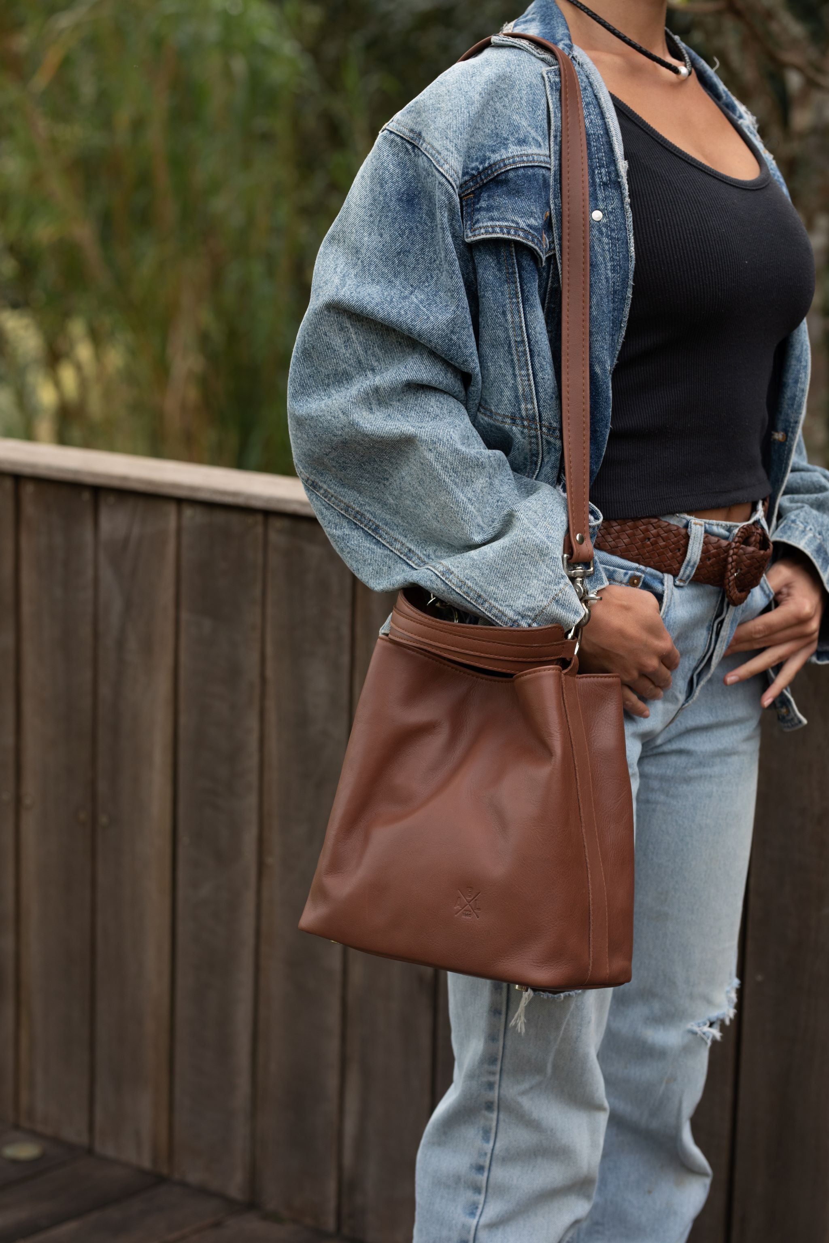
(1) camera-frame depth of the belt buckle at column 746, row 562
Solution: It's roughly 186.5 centimetres from the lens.
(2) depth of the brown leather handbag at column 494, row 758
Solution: It's roughly 173.2 centimetres from the lens.
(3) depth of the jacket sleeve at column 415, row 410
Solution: It's roughly 176.3 centimetres from the lens.
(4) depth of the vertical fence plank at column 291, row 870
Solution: It's roughly 247.2 centimetres from the lens.
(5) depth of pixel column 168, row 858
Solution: It's roughly 256.6 centimetres from the lens.
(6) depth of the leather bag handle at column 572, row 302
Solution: It's roughly 177.1 centimetres from the lens.
